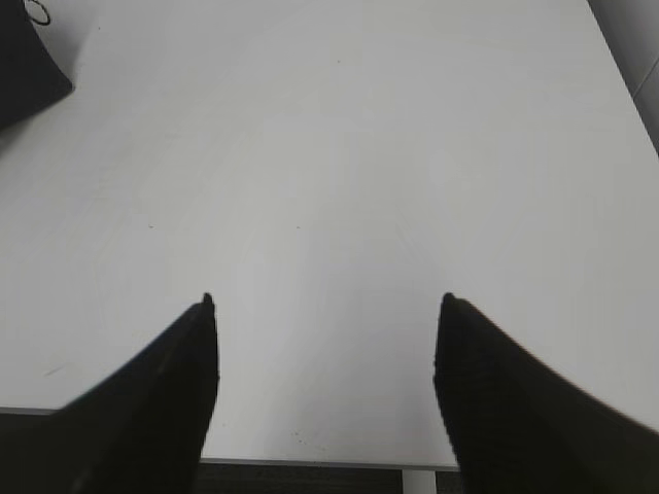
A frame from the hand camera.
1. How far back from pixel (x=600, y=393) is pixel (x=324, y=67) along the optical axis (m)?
0.182 m
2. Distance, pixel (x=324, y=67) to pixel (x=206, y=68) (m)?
0.119 m
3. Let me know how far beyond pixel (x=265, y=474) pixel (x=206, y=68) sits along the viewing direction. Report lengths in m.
0.203 m
